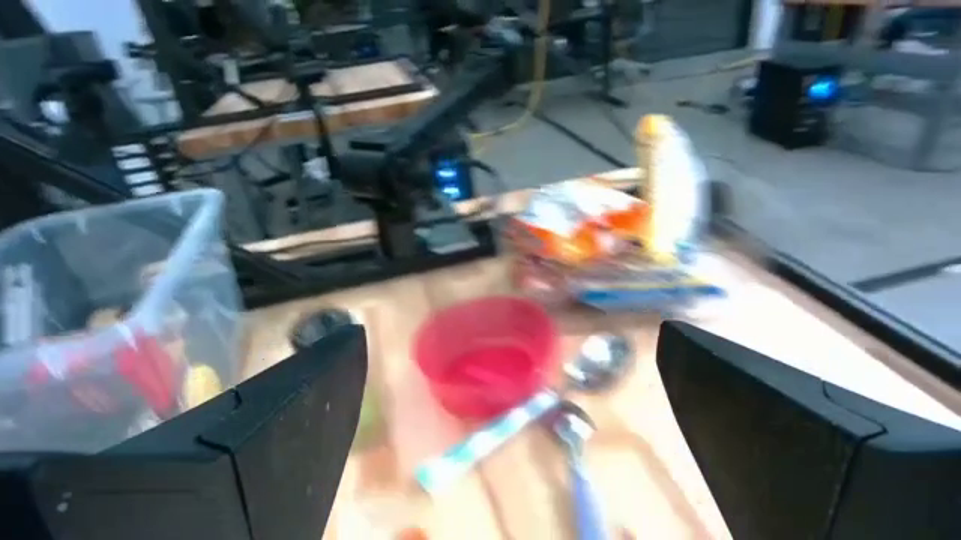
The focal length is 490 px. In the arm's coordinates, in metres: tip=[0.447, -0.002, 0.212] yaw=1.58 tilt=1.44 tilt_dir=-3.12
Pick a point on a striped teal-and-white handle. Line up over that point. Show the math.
Striped teal-and-white handle: pixel (442, 470)
Spot straight below the gripper: below the image
Offset right in the image ≈ -0.069 m
Offset up in the image ≈ 0.144 m
Image right, in the arm's axes = (cos(yaw), sin(yaw)) = (cos(1.58), sin(1.58)) = (-0.009, 1.000)
Image up, in the arm's axes = (-sin(yaw), cos(yaw)) = (-1.000, -0.009)
Move = offset right × image right + offset up × image up = -0.069 × (-0.009, 1.000) + 0.144 × (-1.000, -0.009) = (-0.143, -0.070) m
Target = tip + move = (0.447, -0.002) + (-0.143, -0.070) = (0.304, -0.072) m
Length of the move = √((-0.143)² + (-0.070)²) = 0.159 m
Lined up already (within 0.02 m)? 0.159 ≥ 0.02, so no
